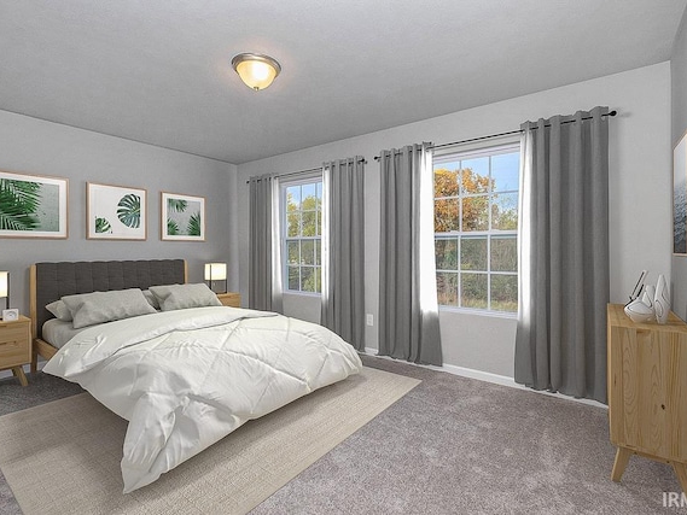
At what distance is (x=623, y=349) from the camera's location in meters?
1.94

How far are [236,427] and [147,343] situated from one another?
2.87 feet

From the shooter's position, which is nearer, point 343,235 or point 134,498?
point 134,498

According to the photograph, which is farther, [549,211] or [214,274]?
[214,274]

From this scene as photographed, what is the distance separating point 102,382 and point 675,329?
323 centimetres

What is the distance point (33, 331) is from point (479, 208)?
176 inches

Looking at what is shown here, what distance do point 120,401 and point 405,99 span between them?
313 cm

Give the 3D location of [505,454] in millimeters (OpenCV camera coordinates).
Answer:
(957, 1167, 2224)

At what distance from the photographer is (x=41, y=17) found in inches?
81.4

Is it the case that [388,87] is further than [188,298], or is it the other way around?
[188,298]

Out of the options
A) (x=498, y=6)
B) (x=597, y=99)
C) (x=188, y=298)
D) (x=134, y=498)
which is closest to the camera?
(x=134, y=498)

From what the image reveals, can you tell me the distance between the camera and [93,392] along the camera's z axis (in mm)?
2366

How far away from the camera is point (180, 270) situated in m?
4.69

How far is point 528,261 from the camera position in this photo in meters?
3.15

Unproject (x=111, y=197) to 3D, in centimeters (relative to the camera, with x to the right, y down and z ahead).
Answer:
(-265, -69, 416)

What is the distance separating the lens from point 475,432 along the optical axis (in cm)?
248

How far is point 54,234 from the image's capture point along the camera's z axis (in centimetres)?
374

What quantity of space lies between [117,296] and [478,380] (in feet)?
11.7

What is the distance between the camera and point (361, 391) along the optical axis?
10.3ft

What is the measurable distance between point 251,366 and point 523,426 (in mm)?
1894

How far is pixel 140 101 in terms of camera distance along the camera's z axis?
3.24 meters

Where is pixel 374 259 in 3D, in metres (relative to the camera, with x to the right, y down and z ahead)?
(0.35, 0.03, 4.22)

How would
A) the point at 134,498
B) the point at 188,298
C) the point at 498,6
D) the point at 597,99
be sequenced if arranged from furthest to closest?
the point at 188,298, the point at 597,99, the point at 498,6, the point at 134,498
